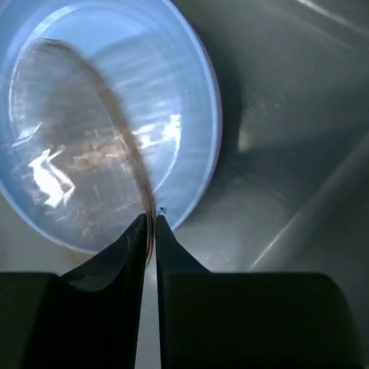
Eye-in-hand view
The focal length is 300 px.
1. Do you need to move left to be aligned with the tan dish at (x=82, y=157)? Write 1 for yes and 0 for no.
1
2. If I'm looking through this camera, how far away is the tan dish at (x=82, y=157)? No need to be exact. Tell me briefly.
Roughly 24 cm from the viewpoint.
